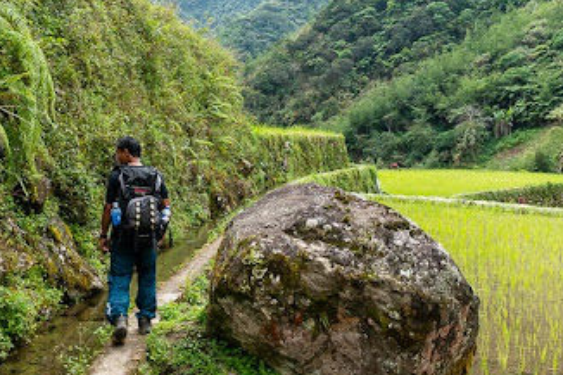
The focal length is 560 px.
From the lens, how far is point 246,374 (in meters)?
4.63

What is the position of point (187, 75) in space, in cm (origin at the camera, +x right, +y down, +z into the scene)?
(-300, -356, 1750)

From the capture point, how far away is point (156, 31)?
1527 cm

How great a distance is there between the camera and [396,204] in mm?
17443

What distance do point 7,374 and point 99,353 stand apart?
80 centimetres

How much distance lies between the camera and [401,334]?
444 cm

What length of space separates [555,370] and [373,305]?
2332mm

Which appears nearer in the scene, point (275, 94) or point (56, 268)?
point (56, 268)

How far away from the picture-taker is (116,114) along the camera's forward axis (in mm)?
10986

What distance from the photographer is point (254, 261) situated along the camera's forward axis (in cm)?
458

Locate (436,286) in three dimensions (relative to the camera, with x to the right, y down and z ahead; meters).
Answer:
(1.25, 0.80, 4.56)

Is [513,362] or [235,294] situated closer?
[235,294]

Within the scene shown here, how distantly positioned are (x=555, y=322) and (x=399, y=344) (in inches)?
136

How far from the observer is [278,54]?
62399 millimetres

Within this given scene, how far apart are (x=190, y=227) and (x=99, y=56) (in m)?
4.41

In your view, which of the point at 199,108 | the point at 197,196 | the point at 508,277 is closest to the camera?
the point at 508,277

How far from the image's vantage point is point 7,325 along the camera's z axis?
5.41 metres

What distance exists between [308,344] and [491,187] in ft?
80.6

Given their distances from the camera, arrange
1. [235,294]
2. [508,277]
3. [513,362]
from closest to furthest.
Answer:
[235,294] → [513,362] → [508,277]

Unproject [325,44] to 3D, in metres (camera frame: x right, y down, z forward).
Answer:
(4.93, -16.31, 63.50)

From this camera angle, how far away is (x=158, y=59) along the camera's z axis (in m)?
14.9

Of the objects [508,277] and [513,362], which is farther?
[508,277]

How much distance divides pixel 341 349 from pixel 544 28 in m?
56.7
